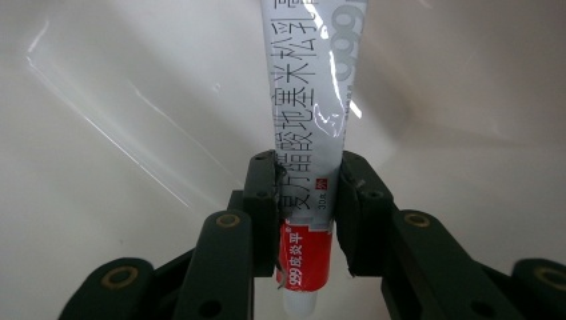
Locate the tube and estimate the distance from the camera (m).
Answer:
(310, 134), 0.085 m

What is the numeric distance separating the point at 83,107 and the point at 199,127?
7.8 cm

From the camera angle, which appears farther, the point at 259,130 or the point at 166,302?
the point at 259,130

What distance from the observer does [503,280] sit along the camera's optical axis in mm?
61

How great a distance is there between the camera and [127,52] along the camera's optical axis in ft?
0.591

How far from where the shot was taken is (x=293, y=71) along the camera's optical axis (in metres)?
0.078

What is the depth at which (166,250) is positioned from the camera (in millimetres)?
189

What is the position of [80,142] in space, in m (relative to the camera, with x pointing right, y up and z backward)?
(-0.132, 0.012, -0.188)

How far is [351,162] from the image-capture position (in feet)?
0.309

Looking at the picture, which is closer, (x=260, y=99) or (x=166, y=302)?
(x=166, y=302)

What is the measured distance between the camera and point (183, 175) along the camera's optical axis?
196 millimetres

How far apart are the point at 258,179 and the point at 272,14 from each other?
4.4 cm

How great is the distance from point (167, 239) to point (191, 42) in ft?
0.427

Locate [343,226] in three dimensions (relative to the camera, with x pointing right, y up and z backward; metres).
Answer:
(0.018, -0.020, -0.087)

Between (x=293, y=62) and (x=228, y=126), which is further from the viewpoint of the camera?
(x=228, y=126)

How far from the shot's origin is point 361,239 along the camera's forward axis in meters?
0.077

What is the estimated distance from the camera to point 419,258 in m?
0.058

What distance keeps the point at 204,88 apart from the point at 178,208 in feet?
0.278
